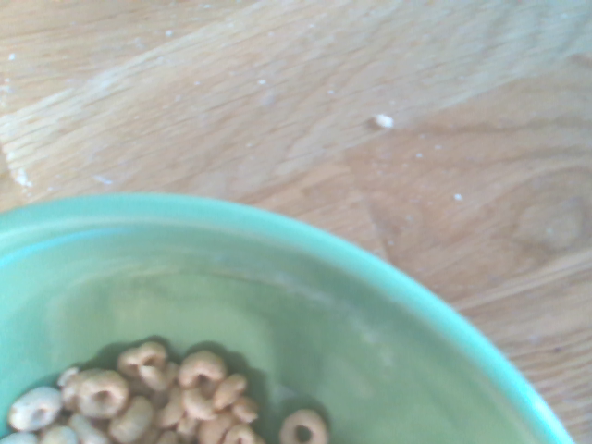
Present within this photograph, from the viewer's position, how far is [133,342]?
161 mm

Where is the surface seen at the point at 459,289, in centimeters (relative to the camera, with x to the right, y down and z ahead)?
(4.5, 2.0, 15.5)

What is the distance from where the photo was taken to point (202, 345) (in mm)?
160

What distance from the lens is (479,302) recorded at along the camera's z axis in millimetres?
154

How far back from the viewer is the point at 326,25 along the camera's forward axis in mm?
163

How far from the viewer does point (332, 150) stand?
6.36 inches

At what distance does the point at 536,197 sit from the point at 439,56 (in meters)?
0.047

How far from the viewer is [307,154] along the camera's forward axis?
0.163 m

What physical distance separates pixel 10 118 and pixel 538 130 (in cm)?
15.6

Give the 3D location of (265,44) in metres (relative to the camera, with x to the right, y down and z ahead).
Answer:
(-0.009, -0.051, 0.166)

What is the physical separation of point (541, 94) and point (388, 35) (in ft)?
0.148

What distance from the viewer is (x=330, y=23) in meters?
0.163

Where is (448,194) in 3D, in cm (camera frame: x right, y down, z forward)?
(4.2, -0.6, 15.7)

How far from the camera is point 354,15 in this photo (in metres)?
0.163

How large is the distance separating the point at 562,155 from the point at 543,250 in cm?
2.6

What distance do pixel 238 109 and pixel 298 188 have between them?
0.030m

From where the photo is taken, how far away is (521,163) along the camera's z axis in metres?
0.155
